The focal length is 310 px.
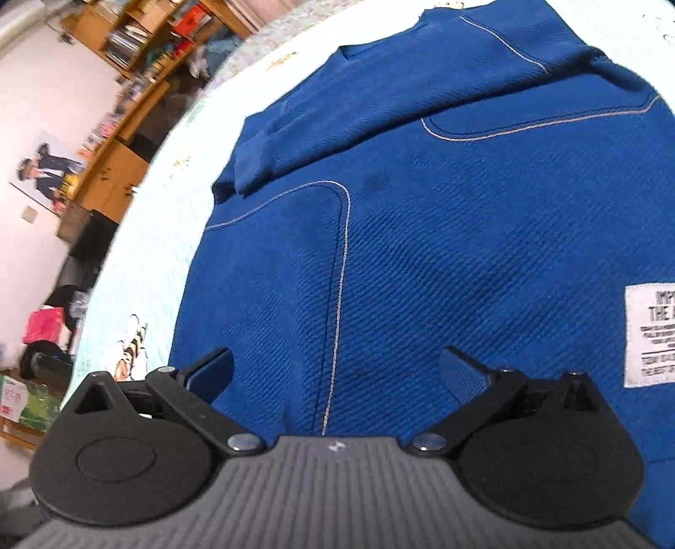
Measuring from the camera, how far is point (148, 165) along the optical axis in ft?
4.68

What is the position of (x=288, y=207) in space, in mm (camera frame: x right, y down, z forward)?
(-43, -57, 262)

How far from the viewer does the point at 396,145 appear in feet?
0.72

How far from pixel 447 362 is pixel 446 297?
0.157 feet

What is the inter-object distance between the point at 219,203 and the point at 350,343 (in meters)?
0.27

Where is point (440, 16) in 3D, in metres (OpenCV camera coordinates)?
(0.130, -0.331, 0.286)

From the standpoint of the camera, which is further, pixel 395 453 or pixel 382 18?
pixel 382 18

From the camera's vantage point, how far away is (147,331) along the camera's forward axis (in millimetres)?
336

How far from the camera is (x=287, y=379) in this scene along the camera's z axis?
18.1 cm

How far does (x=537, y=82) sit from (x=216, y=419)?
28.0cm

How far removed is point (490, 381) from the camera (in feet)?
0.27

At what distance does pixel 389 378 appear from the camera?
149 mm

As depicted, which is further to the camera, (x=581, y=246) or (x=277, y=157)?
(x=277, y=157)

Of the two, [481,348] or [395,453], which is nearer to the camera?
[395,453]

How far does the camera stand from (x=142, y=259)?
1.544 ft

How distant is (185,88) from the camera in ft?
6.07

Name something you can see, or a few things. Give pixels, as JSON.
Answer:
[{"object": "white printed label", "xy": [650, 336]}]
